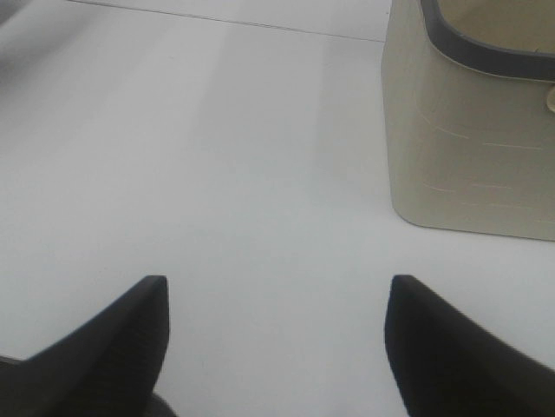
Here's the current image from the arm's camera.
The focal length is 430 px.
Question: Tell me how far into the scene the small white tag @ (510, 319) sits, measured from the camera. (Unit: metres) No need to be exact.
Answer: This image doesn't seem to have a small white tag in it.

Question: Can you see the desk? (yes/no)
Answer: yes

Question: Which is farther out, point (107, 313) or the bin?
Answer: The bin is more distant.

